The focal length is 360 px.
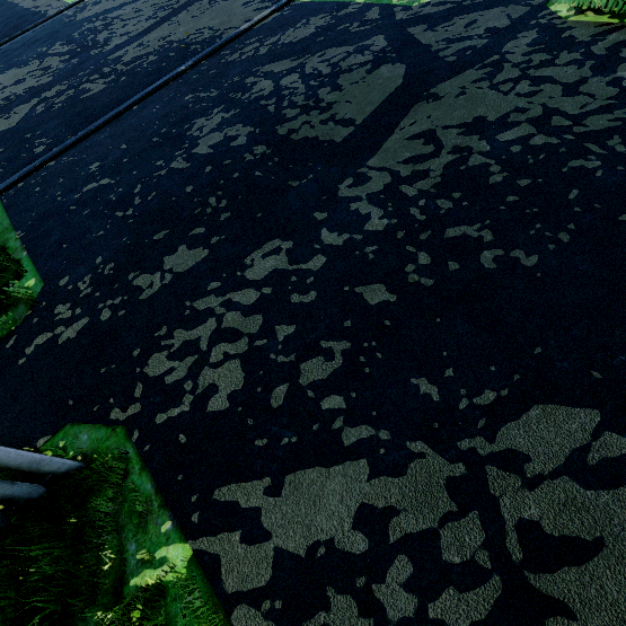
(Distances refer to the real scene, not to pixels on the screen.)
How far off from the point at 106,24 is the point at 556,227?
9821 mm

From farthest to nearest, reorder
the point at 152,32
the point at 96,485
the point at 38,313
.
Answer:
1. the point at 152,32
2. the point at 38,313
3. the point at 96,485

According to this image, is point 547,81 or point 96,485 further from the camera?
point 547,81

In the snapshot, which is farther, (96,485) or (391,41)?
(391,41)

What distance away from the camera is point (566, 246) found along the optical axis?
2.13 metres

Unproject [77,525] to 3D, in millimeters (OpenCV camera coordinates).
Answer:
(-1331, 1198, 2154)

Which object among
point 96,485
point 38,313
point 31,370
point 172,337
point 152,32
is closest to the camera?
point 96,485

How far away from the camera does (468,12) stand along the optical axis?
4.01 metres

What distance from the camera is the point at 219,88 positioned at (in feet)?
15.5

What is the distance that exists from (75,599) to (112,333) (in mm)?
1644

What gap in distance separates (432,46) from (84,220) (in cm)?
419

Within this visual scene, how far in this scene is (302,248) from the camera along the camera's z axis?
2.79m

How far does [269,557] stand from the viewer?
1.75 m

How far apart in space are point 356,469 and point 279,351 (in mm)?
870

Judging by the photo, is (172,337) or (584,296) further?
(172,337)

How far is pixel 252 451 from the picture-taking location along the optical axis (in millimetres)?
2054

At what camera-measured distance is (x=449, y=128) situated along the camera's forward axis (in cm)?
306

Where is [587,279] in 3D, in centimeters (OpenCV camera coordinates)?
(157, -19, 198)

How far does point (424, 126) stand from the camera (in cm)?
317

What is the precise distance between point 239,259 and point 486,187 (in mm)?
1963

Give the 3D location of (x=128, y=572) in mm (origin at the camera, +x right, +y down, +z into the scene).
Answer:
(-937, 1318, 1930)

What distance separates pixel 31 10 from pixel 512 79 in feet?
42.6

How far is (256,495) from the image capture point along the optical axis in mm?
1920
